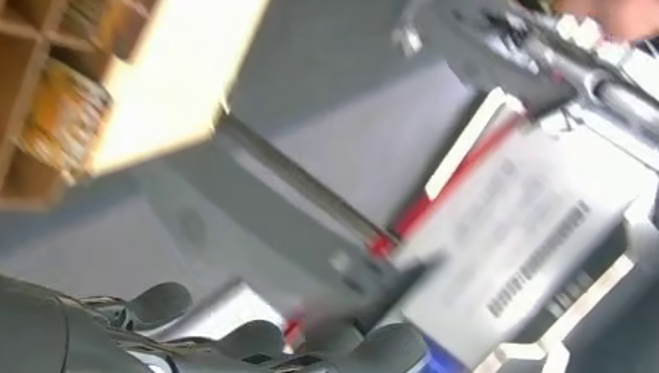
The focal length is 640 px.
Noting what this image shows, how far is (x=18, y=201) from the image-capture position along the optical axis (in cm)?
34.6

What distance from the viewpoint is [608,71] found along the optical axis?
2198 millimetres

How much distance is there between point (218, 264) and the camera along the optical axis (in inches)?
64.92

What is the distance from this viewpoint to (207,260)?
166.5cm

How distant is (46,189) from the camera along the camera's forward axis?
349 millimetres

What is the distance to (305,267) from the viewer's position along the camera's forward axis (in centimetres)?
151.7
